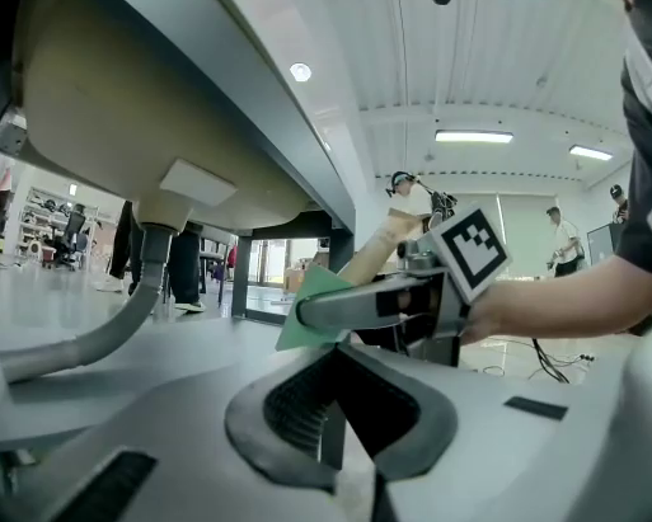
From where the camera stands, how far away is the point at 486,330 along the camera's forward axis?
0.490 feet

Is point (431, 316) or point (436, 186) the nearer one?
point (431, 316)

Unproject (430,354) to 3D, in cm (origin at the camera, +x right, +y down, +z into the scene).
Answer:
(9.6, 8.9, 15.6)

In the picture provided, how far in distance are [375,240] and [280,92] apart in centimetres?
19.8

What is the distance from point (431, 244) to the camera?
5.61 inches

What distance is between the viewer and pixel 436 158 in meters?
2.956

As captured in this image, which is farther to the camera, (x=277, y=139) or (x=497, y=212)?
(x=497, y=212)

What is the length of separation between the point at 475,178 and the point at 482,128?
167.4cm

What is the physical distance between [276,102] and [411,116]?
2.784m

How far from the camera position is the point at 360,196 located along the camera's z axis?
4045 millimetres

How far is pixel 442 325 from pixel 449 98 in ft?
10.074

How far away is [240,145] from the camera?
0.173m

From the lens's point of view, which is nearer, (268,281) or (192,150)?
(192,150)

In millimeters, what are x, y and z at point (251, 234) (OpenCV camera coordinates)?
(-242, -84, 595)

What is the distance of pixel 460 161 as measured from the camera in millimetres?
2989

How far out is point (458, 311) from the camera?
0.130m

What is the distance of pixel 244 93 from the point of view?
0.386ft
